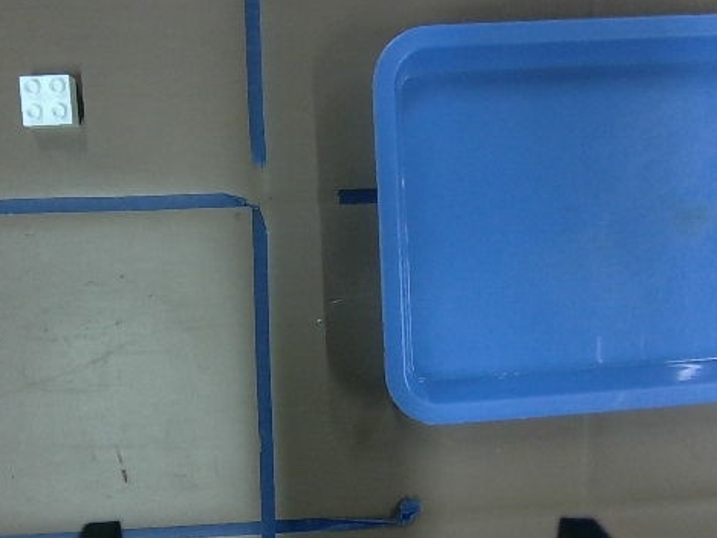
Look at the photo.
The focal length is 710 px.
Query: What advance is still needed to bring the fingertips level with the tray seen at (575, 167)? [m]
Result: Estimated 0.359 m.
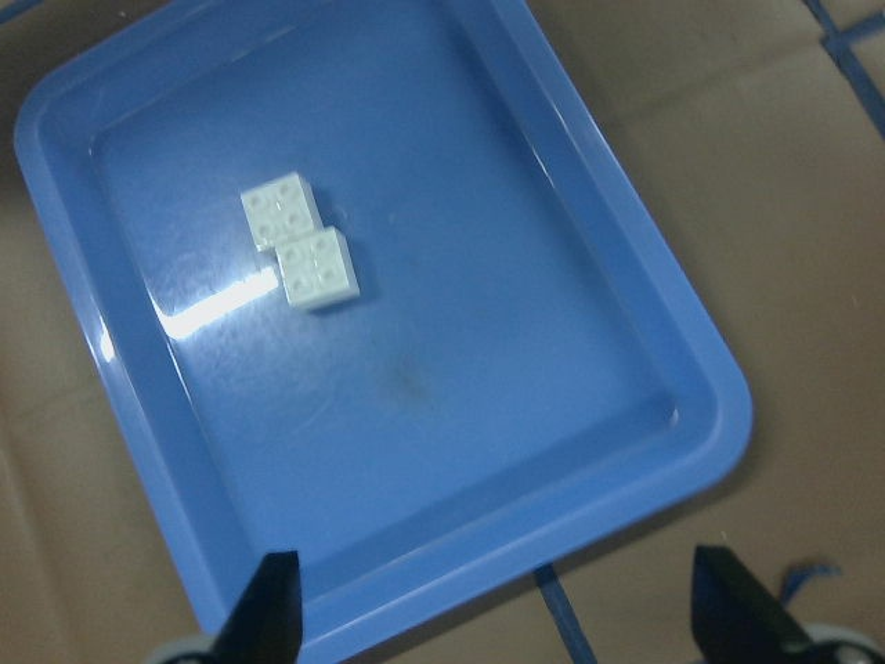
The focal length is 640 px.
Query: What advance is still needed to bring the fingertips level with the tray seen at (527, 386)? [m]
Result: Estimated 0.155 m.
